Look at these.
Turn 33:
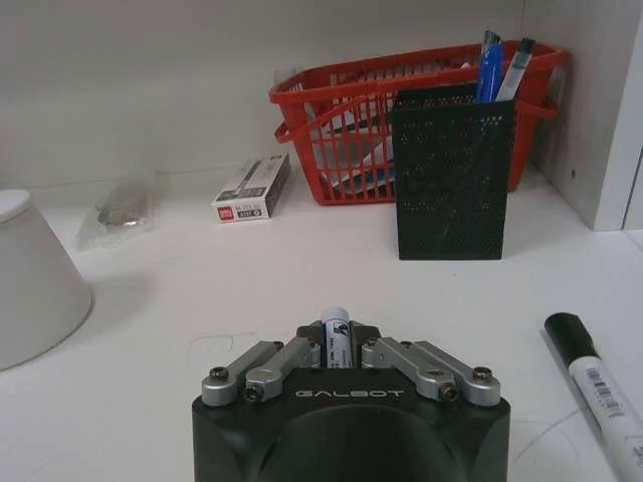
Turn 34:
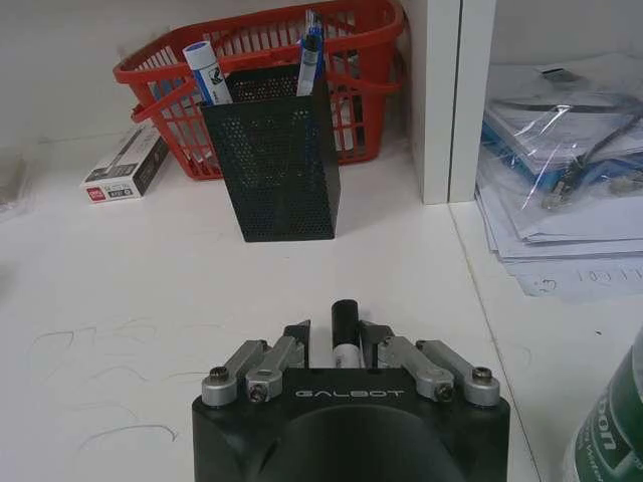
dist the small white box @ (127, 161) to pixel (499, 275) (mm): 371
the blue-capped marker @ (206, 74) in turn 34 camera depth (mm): 232
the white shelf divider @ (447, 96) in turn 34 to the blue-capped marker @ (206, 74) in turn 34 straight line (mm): 153
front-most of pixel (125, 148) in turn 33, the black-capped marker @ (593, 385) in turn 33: black-capped marker @ (593, 385) in turn 33
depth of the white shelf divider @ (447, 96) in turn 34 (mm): 257
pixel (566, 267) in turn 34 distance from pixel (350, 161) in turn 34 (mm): 206
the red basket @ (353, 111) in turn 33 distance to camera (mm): 325
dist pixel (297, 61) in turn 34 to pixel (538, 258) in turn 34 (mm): 224
